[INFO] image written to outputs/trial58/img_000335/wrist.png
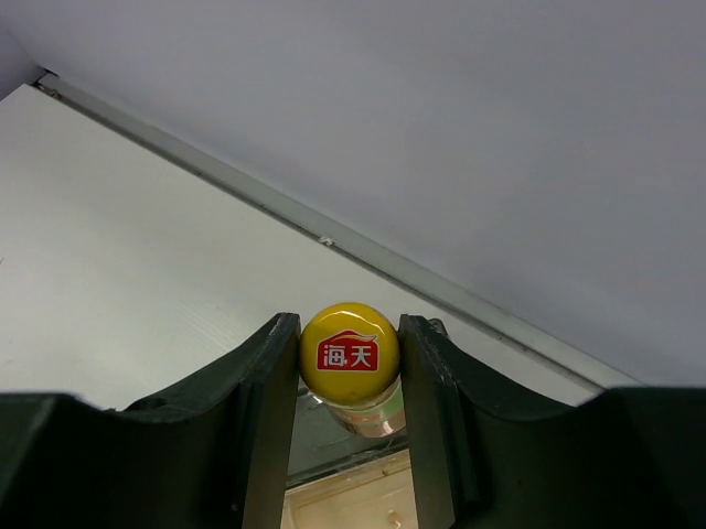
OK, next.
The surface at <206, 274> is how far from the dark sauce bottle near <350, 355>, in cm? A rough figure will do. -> 33 cm
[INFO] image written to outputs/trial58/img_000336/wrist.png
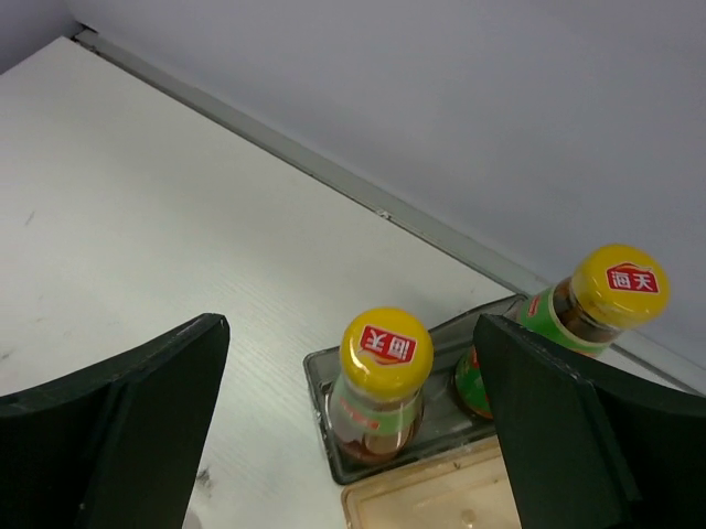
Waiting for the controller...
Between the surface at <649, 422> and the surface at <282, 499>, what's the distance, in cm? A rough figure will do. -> 29 cm
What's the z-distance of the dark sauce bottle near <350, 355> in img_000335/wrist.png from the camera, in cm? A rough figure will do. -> 13 cm
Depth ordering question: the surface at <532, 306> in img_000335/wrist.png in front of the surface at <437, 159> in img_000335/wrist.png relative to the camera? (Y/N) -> N
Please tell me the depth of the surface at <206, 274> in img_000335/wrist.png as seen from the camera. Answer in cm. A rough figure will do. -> 43 cm
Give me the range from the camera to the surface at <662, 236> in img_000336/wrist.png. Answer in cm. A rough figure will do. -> 29 cm
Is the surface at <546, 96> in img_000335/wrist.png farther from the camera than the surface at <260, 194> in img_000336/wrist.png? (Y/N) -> N
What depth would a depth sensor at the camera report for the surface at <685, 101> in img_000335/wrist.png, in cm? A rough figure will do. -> 19 cm
